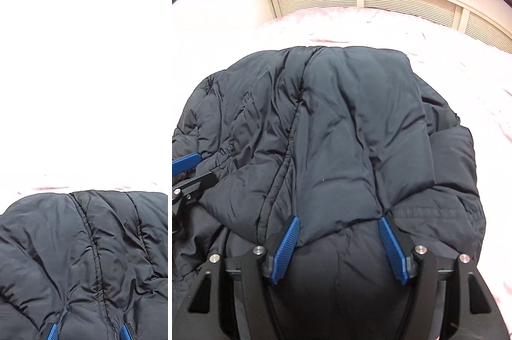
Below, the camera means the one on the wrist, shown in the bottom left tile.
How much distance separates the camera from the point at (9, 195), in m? 0.462
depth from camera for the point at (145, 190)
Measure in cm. 53.2
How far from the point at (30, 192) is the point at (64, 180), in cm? 14.4
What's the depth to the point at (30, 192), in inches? 18.4
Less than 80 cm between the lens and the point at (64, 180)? yes
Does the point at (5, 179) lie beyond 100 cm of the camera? no
